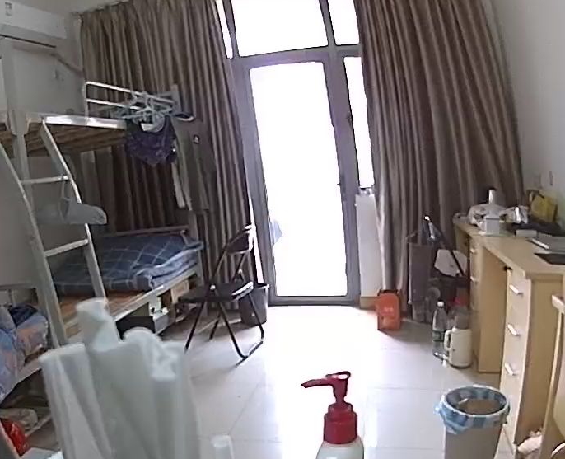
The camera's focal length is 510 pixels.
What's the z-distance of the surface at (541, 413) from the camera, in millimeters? About 1665 millimeters
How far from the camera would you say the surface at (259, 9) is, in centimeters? About 398.7 centimeters
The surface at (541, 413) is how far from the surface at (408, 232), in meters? About 2.141 meters
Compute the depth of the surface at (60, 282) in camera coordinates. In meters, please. About 3.146 meters
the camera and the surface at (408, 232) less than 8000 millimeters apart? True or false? True
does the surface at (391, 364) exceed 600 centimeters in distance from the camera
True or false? False
